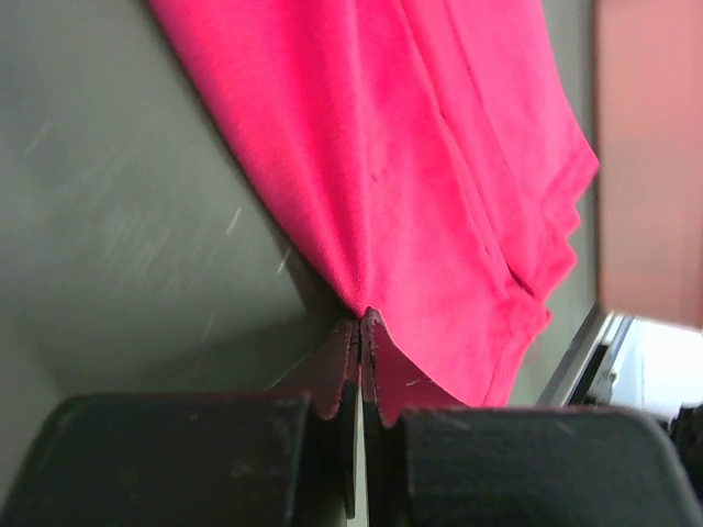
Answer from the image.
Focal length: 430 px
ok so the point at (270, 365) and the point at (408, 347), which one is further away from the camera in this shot the point at (408, 347)
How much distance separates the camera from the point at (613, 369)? 0.437 m
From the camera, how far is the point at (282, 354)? 0.132 m
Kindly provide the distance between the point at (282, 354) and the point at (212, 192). 0.053 m
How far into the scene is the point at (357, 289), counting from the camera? 0.142 m
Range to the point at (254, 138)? 0.112 m
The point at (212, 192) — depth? 0.110 m
